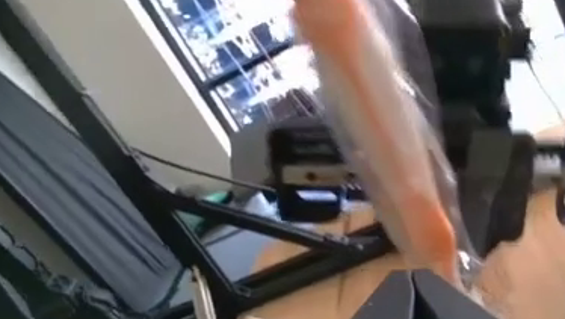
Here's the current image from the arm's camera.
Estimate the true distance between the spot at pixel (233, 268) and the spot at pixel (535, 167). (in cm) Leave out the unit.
63.1

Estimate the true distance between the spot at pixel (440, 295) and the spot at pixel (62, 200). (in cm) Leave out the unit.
299.3

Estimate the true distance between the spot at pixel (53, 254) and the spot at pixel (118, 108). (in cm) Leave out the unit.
134.7

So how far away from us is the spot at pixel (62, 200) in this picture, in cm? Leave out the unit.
282.9

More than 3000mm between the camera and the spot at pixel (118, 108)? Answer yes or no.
Yes

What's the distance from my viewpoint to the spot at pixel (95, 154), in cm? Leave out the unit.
69.5

